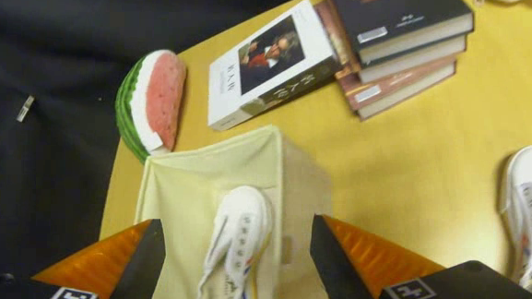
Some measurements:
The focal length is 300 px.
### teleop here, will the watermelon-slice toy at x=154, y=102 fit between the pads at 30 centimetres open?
Yes.

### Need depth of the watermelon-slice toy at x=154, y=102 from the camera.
57.0 centimetres.

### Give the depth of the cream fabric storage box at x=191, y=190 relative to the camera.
39.7 centimetres.

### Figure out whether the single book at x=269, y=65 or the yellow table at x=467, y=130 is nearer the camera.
The yellow table.

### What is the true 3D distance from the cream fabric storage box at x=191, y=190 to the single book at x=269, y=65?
25.5 centimetres.

